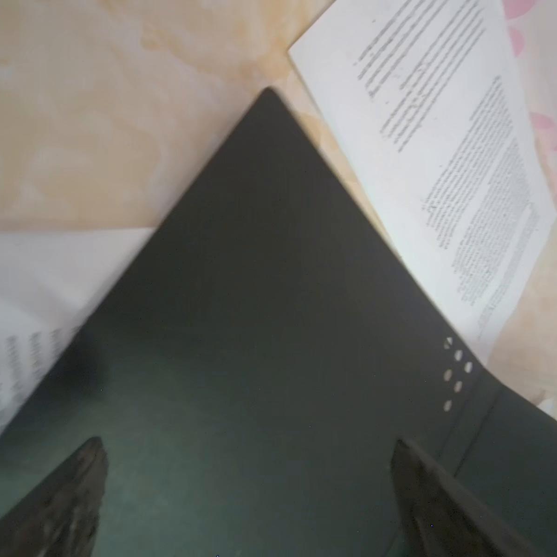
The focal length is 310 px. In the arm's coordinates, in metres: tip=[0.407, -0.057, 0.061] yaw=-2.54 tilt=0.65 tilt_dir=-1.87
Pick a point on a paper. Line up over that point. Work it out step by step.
Paper: pixel (406, 68)
Spot straight below the gripper: (183, 394)
Error right in the picture ~ 0.148 m
Error up in the picture ~ 0.164 m
Picture right, in the arm's axes = (cos(yaw), sin(yaw)) = (cos(-2.54), sin(-2.54)) = (-0.824, -0.566)
Picture up, in the arm's axes = (-sin(yaw), cos(yaw)) = (0.566, -0.824)
Move = error right * picture right + error up * picture up = 0.148 * (-0.824, -0.566) + 0.164 * (0.566, -0.824) = (-0.029, -0.219) m
Target = tip + move = (0.407, -0.057) + (-0.029, -0.219) = (0.378, -0.276) m
Length of the move = sqrt((-0.029)**2 + (-0.219)**2) = 0.221 m
Lined up to begin with (within 0.02 m)? 0.221 >= 0.02, so no
